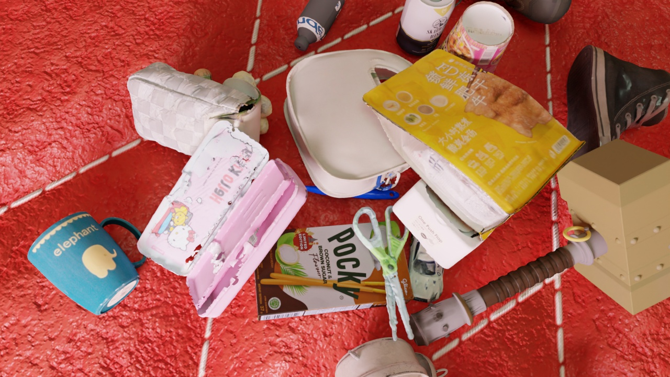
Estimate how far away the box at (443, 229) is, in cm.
59.5
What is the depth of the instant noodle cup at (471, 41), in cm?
67.0
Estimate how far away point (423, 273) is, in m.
0.604
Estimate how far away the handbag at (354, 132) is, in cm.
64.0
